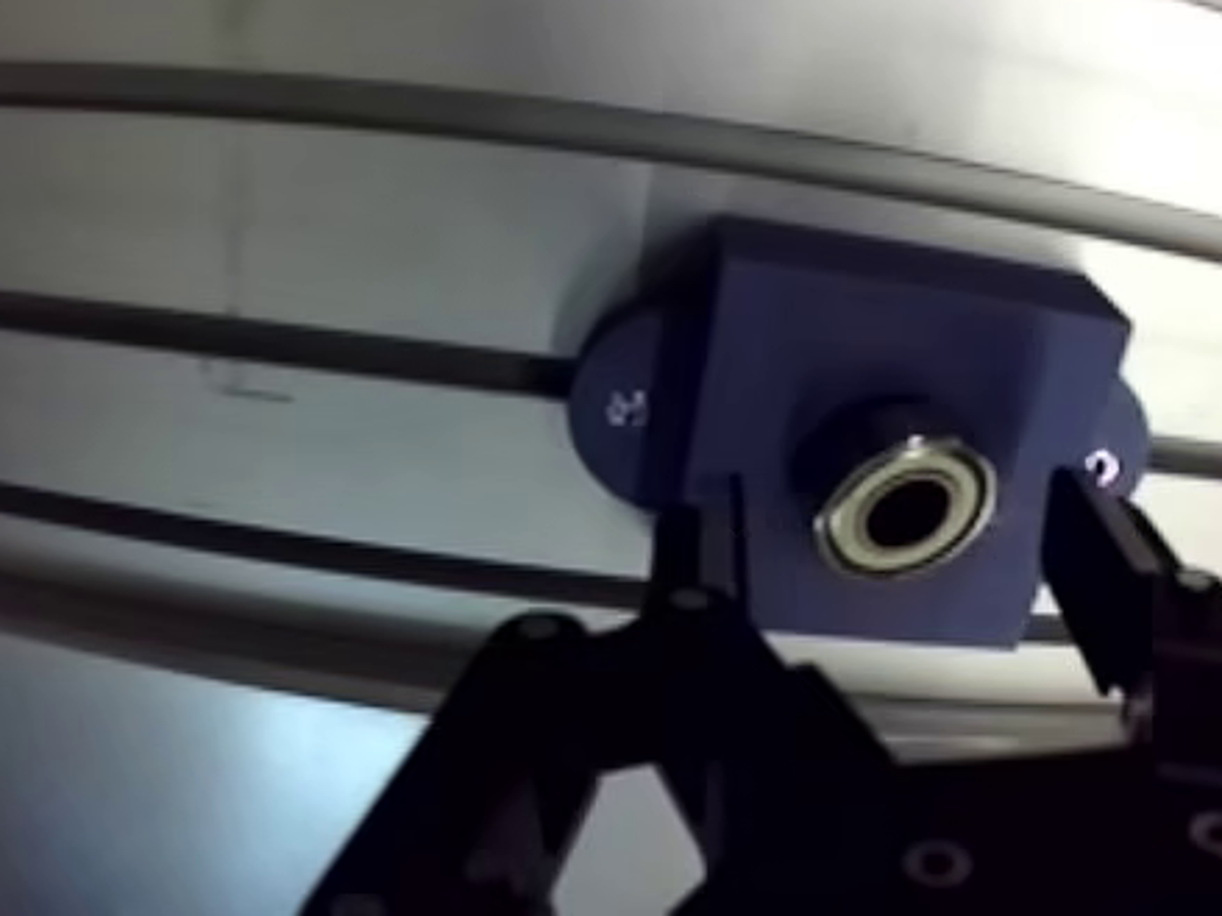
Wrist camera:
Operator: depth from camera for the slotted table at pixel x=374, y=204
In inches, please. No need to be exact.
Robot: 7 inches.
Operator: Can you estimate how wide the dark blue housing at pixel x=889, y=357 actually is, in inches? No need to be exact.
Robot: 3 inches.
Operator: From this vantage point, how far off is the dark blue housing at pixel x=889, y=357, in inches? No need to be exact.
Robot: 7 inches.
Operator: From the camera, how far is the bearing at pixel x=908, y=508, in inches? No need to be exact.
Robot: 7 inches.
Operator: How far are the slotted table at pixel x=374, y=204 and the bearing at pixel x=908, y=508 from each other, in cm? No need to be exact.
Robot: 11 centimetres.
